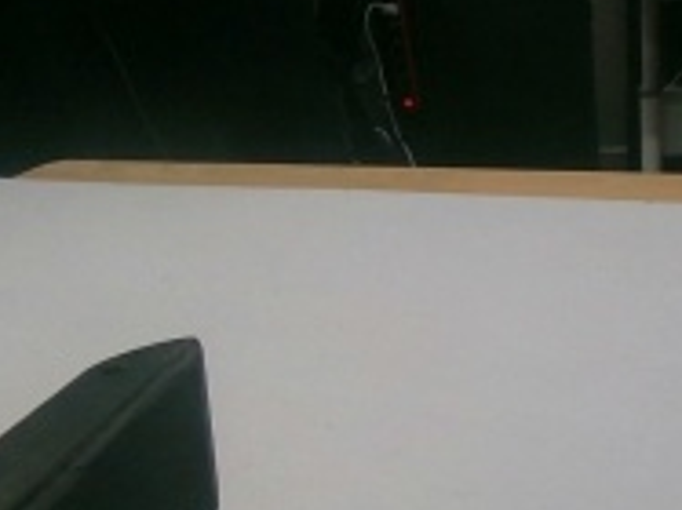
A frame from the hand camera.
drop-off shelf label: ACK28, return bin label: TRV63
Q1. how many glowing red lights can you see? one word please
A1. one

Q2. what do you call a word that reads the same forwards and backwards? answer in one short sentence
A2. it's called a palindrome.

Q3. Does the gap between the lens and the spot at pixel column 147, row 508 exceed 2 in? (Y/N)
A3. Y.

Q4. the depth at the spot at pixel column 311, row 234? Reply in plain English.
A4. The estimated depth of the spot at pixel column 311, row 234 from the camera is 19.1 in.

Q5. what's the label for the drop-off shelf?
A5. the drop-off shelf label is ACK28.

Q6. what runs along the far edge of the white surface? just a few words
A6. a light brown, wood-coloured strip

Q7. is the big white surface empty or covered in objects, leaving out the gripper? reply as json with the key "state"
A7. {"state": "empty"}

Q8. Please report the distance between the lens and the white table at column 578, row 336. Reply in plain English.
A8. In camera coordinates, the white table at column 578, row 336 has a depth of 12.6 in.

